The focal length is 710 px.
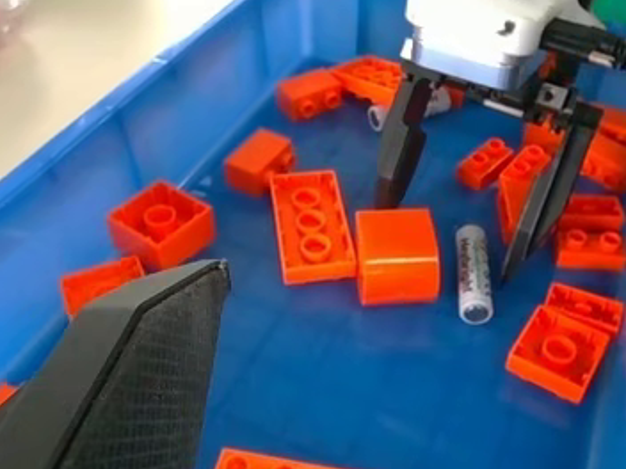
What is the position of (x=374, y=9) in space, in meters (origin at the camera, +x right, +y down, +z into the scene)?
(0.034, -0.124, 0.383)

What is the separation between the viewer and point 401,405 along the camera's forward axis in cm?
24.5

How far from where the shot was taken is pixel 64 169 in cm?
26.7

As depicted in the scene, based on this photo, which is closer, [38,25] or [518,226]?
[518,226]

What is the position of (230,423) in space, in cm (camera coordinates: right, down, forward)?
(-2.8, 6.5, 24.4)

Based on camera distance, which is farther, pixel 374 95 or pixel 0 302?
pixel 374 95

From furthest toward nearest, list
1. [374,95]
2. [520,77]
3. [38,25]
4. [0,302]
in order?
[38,25], [374,95], [0,302], [520,77]

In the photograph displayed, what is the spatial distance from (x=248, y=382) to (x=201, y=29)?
164 mm

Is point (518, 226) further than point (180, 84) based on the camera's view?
No

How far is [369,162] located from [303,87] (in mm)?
59

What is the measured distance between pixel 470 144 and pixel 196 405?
285 millimetres

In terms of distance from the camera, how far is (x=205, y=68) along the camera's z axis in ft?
1.087

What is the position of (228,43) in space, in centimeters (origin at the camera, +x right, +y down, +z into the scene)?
(-4.0, -9.2, 34.3)

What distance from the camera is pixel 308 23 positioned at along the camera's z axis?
403 mm

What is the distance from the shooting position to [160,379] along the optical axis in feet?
0.260

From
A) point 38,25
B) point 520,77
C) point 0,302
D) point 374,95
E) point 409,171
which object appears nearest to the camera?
point 520,77

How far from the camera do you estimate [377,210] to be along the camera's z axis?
282mm

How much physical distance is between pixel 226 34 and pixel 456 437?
0.706 feet

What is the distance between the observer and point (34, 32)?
462mm

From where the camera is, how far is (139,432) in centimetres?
7.3

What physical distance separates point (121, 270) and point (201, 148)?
0.283 feet

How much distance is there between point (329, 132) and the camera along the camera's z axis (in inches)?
14.22

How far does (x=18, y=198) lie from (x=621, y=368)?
21.0 centimetres
